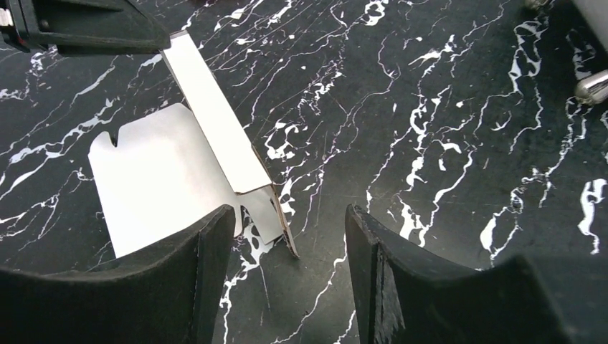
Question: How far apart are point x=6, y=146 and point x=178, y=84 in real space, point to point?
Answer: 23.2 centimetres

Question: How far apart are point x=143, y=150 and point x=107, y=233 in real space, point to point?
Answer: 8.1 centimetres

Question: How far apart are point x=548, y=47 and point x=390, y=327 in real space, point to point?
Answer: 35.9 centimetres

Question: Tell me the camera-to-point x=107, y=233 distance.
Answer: 25.8 centimetres

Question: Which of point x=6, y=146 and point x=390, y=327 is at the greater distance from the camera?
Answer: point x=6, y=146

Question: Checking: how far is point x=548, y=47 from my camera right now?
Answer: 30.6 centimetres

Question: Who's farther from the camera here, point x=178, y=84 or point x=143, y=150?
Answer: point x=143, y=150

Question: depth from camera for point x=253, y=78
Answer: 32.0 centimetres

